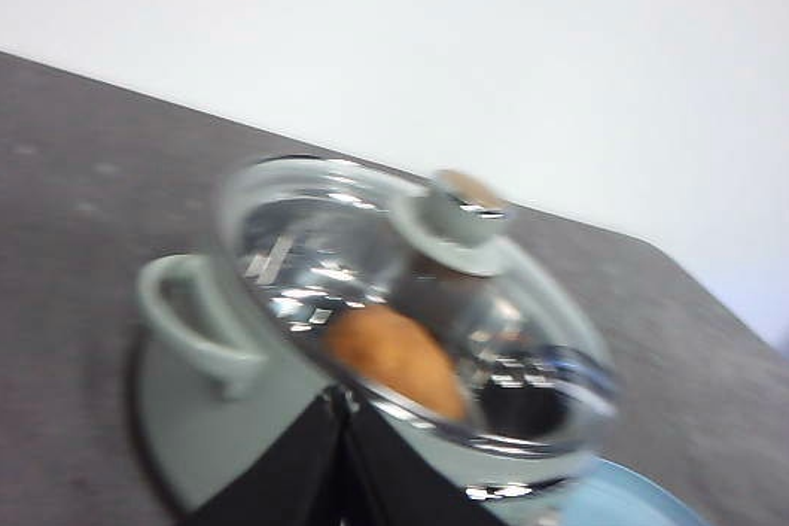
[request] L/R offset to the orange-brown potato at x=396, y=356 from the tips? Answer in cm. Digits only. Positive means right.
[reply] +3.0
[request] How much left-right adjustment before the fingers are lined up with the steamer at x=212, y=406? Answer in cm. Digits only. Use signs: + is right.
[reply] -5.6
[request] if the hand moves 20 cm straight ahead, does it still fall short of the steamer at x=212, y=406
[reply] No.
[request] What's the approach-axis offset to the orange-brown potato at x=396, y=356 from the fingertips? Answer in cm. Digits only.
[reply] 20.5
